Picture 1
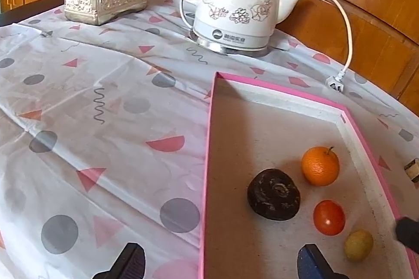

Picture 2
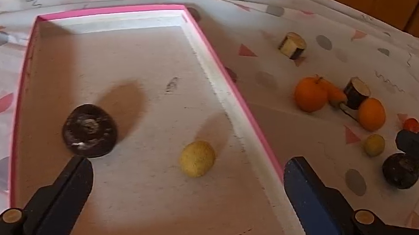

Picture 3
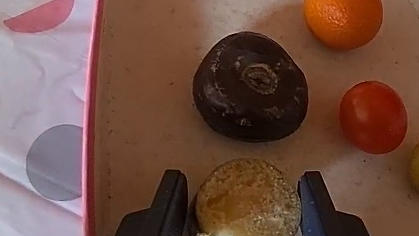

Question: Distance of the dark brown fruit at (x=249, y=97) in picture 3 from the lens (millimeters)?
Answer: The distance from the camera to the dark brown fruit at (x=249, y=97) in picture 3 comes out to 136 millimetres.

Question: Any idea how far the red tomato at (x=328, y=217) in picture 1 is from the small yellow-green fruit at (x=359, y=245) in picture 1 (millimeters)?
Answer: The 3D distance between the red tomato at (x=328, y=217) in picture 1 and the small yellow-green fruit at (x=359, y=245) in picture 1 comes to 36 millimetres.

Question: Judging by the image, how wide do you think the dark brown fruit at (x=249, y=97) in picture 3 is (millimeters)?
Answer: The width of the dark brown fruit at (x=249, y=97) in picture 3 is 41 millimetres.

